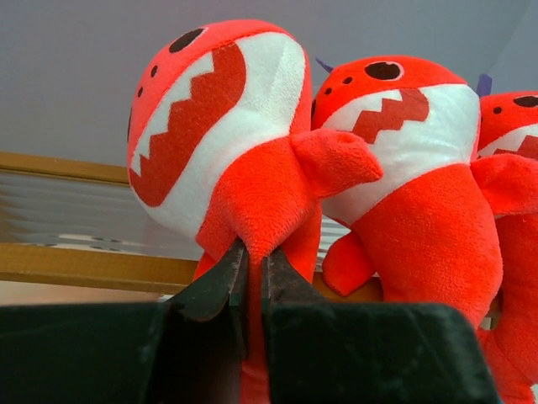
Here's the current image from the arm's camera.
Input: After a vertical cut through the gripper's center, which piece, left or right, should I keep to hold on to the red toothy shark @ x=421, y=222?
Output: right
Input: If someone meant to list the plush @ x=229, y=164 and the red toothy shark from left to right but mistakenly went right to left, which would they name first, the plush or the red toothy shark?
Output: the red toothy shark
